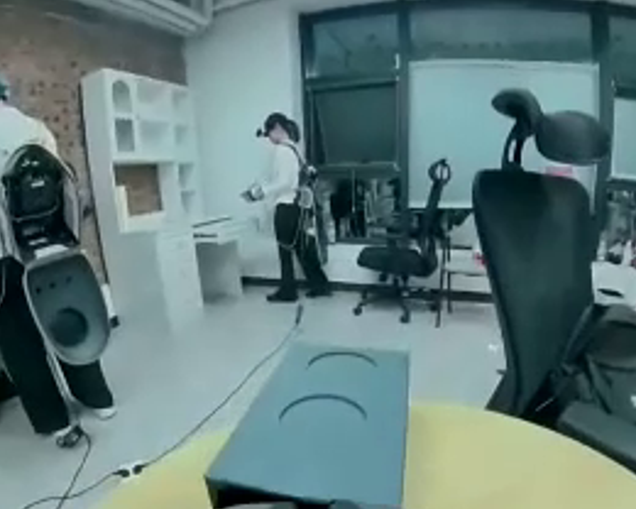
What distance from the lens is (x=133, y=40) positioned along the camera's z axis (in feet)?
9.051

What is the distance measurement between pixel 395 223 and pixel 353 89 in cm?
125.6

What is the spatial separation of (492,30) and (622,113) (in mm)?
1240

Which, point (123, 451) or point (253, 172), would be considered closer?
point (123, 451)

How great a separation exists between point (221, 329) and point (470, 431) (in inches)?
89.77

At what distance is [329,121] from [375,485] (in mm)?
3439

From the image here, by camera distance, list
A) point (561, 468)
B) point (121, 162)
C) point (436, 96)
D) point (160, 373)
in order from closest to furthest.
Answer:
point (561, 468) → point (160, 373) → point (121, 162) → point (436, 96)

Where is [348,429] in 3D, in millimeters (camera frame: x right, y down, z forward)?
(27, 151, 294)

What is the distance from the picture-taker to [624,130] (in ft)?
8.154

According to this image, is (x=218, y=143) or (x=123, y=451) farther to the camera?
(x=218, y=143)

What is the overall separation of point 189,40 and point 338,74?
145.6 centimetres

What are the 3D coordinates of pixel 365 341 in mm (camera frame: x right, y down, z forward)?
(300, 536, 2231)

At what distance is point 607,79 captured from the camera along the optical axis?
2452 millimetres

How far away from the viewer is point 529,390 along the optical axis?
0.637 metres

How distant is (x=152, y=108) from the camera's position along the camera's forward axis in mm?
2719

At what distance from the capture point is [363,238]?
3.324m

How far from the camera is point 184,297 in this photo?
2.577 meters

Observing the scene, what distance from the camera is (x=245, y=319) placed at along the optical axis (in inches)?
103.67

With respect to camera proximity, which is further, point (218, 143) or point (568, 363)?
point (218, 143)

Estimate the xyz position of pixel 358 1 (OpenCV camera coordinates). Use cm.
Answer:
(34.3, -221.2, 297.8)

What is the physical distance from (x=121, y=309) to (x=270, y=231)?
143.1 cm

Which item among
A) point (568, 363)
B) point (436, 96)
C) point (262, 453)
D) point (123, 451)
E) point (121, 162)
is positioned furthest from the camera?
point (436, 96)

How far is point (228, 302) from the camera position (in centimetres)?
298.6
